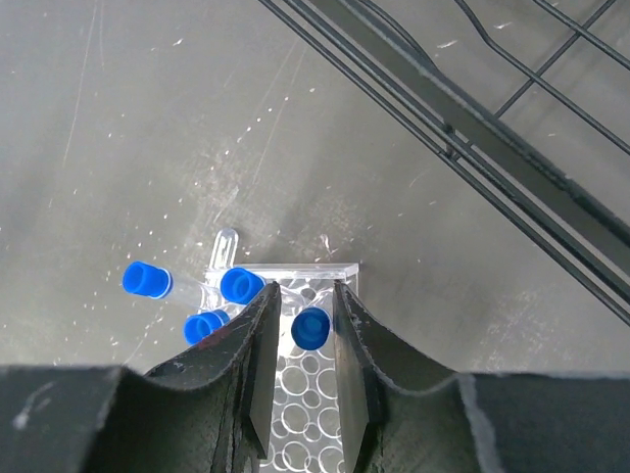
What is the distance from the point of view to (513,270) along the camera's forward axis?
19.8 cm

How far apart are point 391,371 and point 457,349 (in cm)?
15.0

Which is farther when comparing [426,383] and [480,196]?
[480,196]

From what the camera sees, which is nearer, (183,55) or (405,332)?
(405,332)

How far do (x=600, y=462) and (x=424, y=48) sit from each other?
21.7 cm

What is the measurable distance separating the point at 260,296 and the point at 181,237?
0.146 m

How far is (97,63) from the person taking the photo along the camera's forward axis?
274 mm

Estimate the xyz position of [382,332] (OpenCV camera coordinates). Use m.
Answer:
(0.016, 0.023, 0.097)

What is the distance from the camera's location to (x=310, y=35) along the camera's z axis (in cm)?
22.8

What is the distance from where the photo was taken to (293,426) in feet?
0.675

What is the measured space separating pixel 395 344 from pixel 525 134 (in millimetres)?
156

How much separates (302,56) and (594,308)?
20.1 cm

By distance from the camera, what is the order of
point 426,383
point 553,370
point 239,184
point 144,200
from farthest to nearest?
point 144,200
point 239,184
point 553,370
point 426,383

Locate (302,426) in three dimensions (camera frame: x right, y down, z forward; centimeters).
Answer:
(-0.6, 9.8, 20.4)

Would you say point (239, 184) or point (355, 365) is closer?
point (355, 365)

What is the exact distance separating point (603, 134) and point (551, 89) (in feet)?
0.104

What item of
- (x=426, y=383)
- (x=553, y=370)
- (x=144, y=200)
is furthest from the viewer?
(x=144, y=200)

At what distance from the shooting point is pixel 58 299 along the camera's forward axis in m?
0.284

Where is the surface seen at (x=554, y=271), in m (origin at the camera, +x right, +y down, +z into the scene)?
(0.117, 0.017, 0.192)

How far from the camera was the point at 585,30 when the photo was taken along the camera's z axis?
0.605ft

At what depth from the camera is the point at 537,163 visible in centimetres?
5.7

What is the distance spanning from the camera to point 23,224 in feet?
0.964

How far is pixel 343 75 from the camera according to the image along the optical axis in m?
0.223
